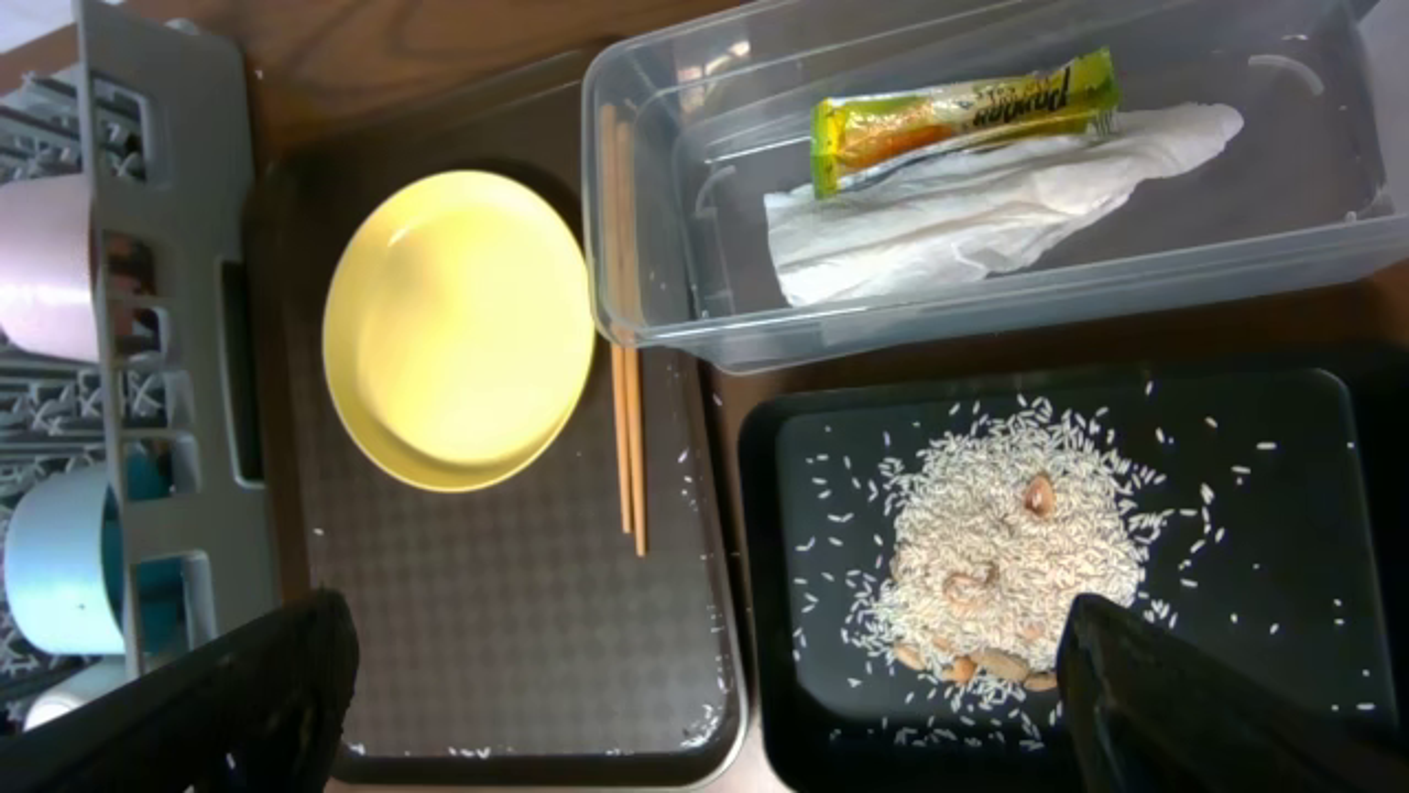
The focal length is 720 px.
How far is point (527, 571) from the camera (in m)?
0.412
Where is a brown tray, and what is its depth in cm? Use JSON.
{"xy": [551, 675], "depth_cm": 40.4}
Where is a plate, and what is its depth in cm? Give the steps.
Location: (456, 318)
Opposite edges: (459, 172), (459, 490)
Size in pixels = 490 - 172 = 318 px
Actual size: about 18.8 cm
Distance from the camera = focal length * actual size / size in pixels = 720 * 18.8 / 318 = 42.6 cm
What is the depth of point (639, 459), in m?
0.391
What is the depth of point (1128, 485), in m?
0.320
